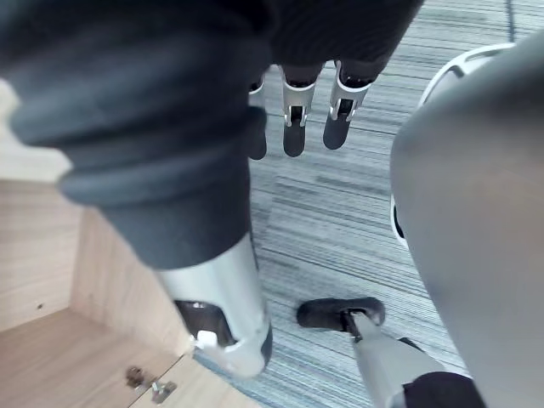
What is the depth value of the spot at (297,201)?
Options: 31.4 centimeters | 9.0 centimeters | 58.8 centimeters | 16.8 centimeters
Answer:
58.8 centimeters
The spot at (340,132) is how far from the camera?
Options: 17.8 centimeters | 12.3 centimeters | 25.7 centimeters
Answer:
17.8 centimeters
How far is the spot at (433,121) located from the spot at (195,316)?
Options: 8.2 centimeters | 13.2 centimeters
Answer:
13.2 centimeters
What distance is the spot at (195,316) from the camera at?
Options: 6.3 centimeters | 3.2 centimeters
Answer:
6.3 centimeters
How much is the distance from the spot at (500,198) to the spot at (340,132)?
Options: 6.2 centimeters | 10.3 centimeters
Answer:
10.3 centimeters
How far is the spot at (433,121) from me, looking through this camera?
Options: 12.1 centimeters | 7.0 centimeters | 21.1 centimeters
Answer:
12.1 centimeters
The spot at (500,198) — depth?
Options: 39.6 centimeters | 9.6 centimeters | 19.5 centimeters
Answer:
9.6 centimeters
Which is nearest the camera out of the spot at (190,19) and the spot at (382,253)?
Options: the spot at (382,253) | the spot at (190,19)
Answer:
the spot at (190,19)
